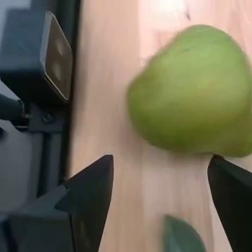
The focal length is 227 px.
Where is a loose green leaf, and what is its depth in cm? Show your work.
Pixel: (182, 234)
Endpoints: (164, 233), (198, 233)
Size in pixels = 198 - 164 = 34 px
Real size ~ 2.2 cm
Depth = focal length * real size / size in pixels = 227 * 2.2 / 34 = 14.7 cm
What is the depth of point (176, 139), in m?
0.120
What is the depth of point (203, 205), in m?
0.154
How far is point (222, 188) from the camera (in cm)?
8.9
